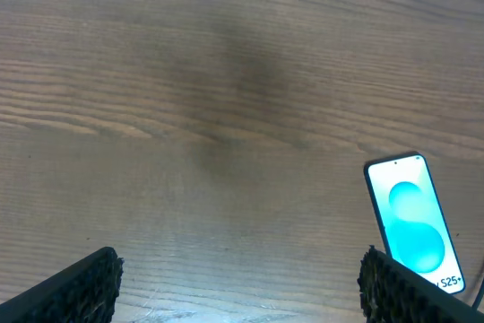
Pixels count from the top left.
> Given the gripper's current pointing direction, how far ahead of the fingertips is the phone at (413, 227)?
7.4 inches.
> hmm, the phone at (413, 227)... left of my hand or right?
Right.
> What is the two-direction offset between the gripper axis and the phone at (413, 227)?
7.5 inches right, 5.3 inches down.
